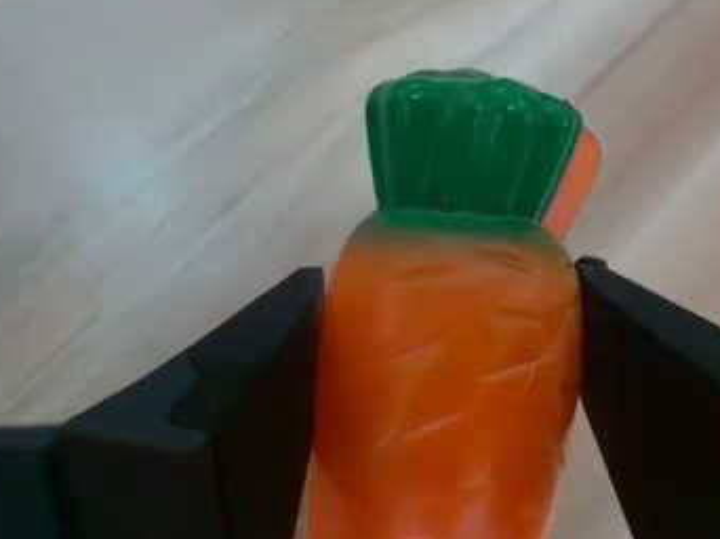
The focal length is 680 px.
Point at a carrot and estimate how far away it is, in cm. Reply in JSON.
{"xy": [449, 323], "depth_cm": 8.4}
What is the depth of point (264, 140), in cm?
14.7
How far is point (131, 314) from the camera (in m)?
0.133
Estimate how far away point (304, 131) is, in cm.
14.9
